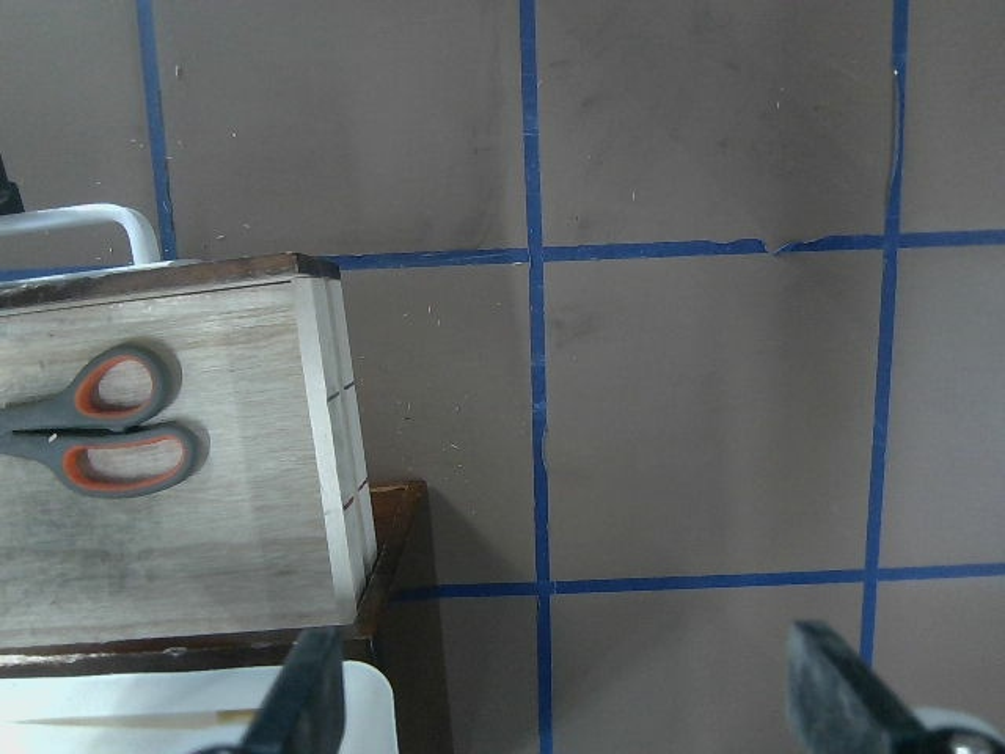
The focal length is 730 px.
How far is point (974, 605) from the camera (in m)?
0.534
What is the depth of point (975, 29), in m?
0.463
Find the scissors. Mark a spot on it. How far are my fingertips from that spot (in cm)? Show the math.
Where the fingertips would meet: at (560, 642), depth ≈ 16.0 cm
Scissors: at (57, 431), depth ≈ 37.7 cm
Ahead = object depth - fingertip depth = 37.7 - 16.0 = 21.7 cm
Right of the fingertips ≈ -24.4 cm
Down from the fingertips ≈ -3.1 cm
Distance = √(ahead² + right² + down²) = √(21.7² + (-24.4)² + (-3.1)²) = 32.8 cm
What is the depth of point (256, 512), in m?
0.386
